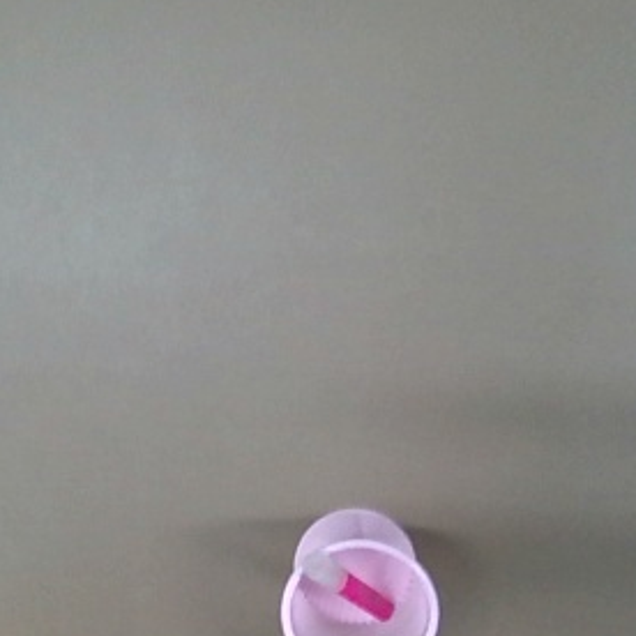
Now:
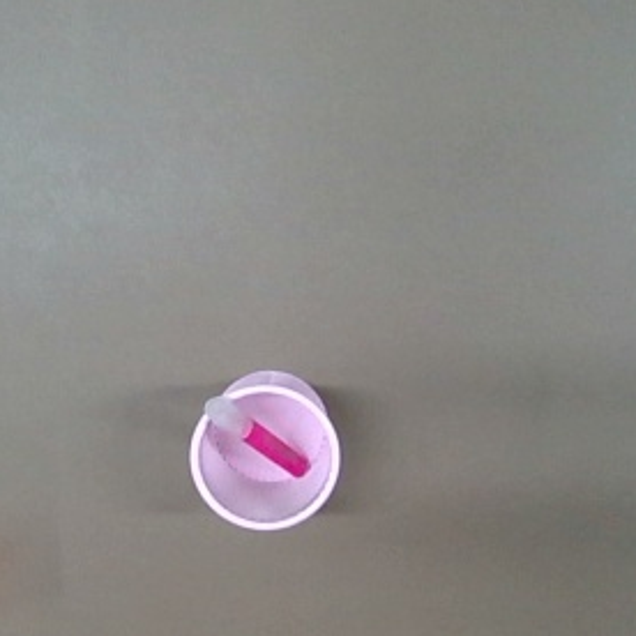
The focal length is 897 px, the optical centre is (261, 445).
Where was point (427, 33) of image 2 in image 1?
[541, 178]
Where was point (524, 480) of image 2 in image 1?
[619, 634]
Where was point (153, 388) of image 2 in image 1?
[237, 520]
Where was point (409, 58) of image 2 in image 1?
[520, 202]
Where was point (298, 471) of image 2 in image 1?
[386, 616]
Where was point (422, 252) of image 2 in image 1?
[525, 397]
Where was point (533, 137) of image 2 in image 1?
out of view
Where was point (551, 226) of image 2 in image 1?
out of view
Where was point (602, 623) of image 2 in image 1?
out of view
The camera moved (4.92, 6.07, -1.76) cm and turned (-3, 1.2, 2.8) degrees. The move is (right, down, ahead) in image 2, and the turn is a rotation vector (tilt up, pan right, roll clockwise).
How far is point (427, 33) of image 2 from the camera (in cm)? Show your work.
Match in image 1: (541, 178)
Lens distortion: small
Corrected for the turn = (541, 178) rotated by (3, -1.2, -2.8) degrees = (511, 115)
Parallax in x = 511 - 427 = 84 px
Pixels from centre = 511 - 261 = 250 px
Depth = (focal length × move right - pixels from centre × move ahead) / parallax = (897 × 4.92 - 250 × (-1.76)) / 84 = (4413.24 - (-440)) / 84 = 4853.24 / 84 = 57.8 cm
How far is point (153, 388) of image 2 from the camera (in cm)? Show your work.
Match in image 1: (237, 520)
Lens distortion: small
Corrected for the turn = (237, 520) rotated by (3, -1.2, -2.8) degrees = (221, 474)
Parallax in y = 474 - 388 = 86 px
Pixels from centre = 474 - 445 = 29 px
Depth = (focal length × move down - pixels from centre × move ahead) / parallax = (897 × 6.07 - 29 × (-1.76)) / 86 = (5444.79 - (-51.04)) / 86 = 5495.83 / 86 = 63.9 cm
